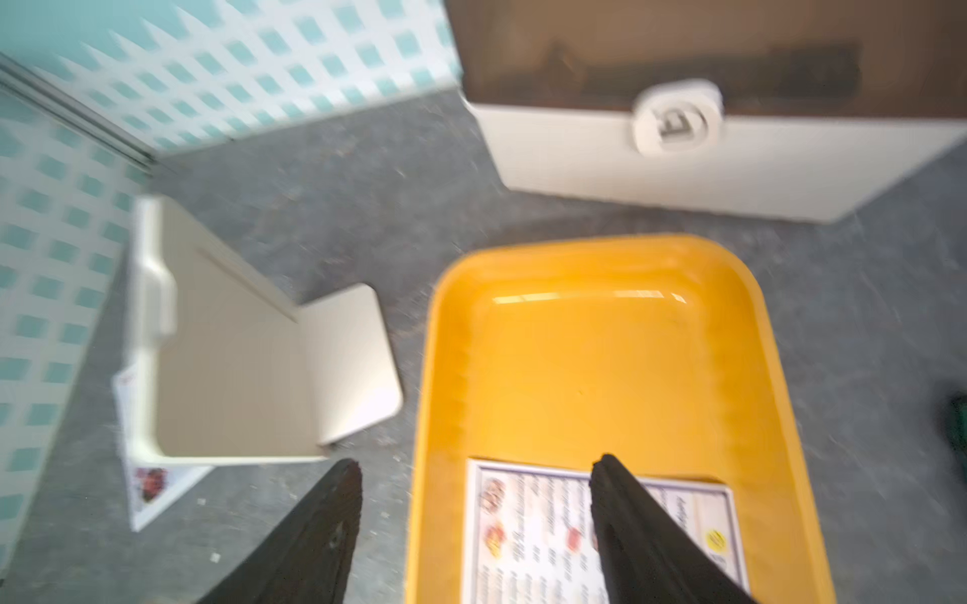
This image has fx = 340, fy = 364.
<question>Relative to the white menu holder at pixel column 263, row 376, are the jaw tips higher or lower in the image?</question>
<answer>lower</answer>
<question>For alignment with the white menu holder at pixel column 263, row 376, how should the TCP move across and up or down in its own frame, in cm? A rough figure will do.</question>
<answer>left by 19 centimeters, down by 10 centimeters</answer>
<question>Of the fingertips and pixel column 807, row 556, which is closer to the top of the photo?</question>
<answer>the fingertips</answer>
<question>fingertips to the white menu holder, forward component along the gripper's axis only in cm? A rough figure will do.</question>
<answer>17 centimeters</answer>
